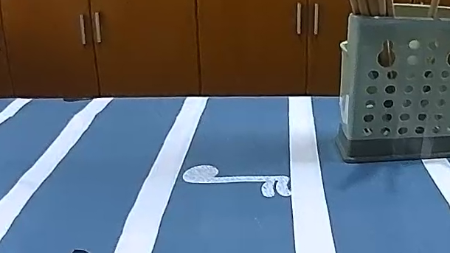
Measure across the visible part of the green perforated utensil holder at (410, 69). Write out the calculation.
Physical size ≈ 15.6 cm
Opposite edges: (406, 158), (416, 5)
Size in pixels = √((416 - 406)² + (158 - 5)²) = 153 px
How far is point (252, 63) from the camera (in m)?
1.590
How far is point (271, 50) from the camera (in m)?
1.578
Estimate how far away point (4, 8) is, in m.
1.399
